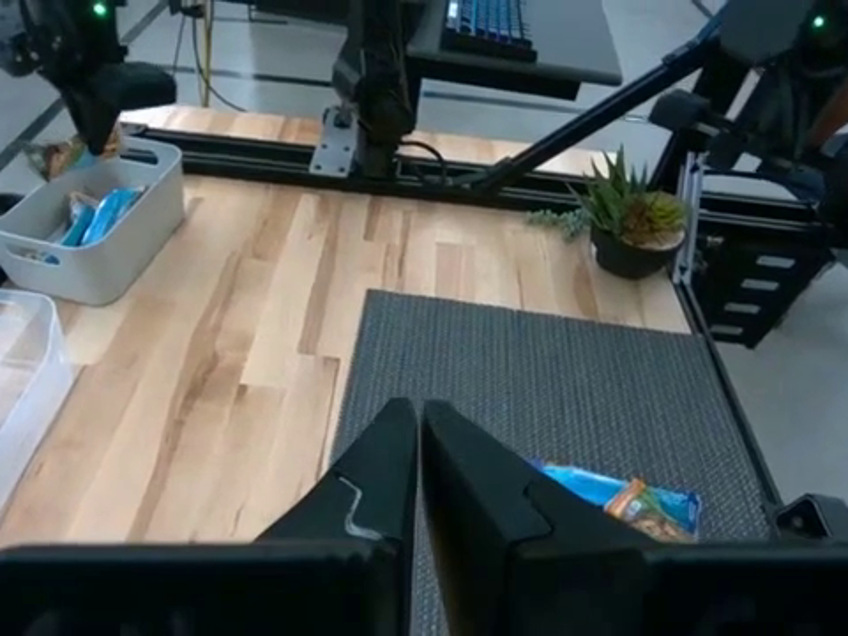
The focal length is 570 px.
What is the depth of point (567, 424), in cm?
50.8
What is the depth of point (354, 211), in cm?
71.1
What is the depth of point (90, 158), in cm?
56.1
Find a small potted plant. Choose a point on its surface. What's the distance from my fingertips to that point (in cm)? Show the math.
Where the fingertips would meet: pixel (418, 423), depth ≈ 11.0 cm
Small potted plant: pixel (633, 218), depth ≈ 61.6 cm
Ahead = object depth − fingertip depth = 61.6 − 11.0 = 50.6 cm
Right of the fingertips ≈ 28.0 cm
Down from the fingertips ≈ -13.3 cm
Total distance = √(ahead² + right² + down²) = √(50.6² + 28.0² + (-13.3)²) = 59.3 cm
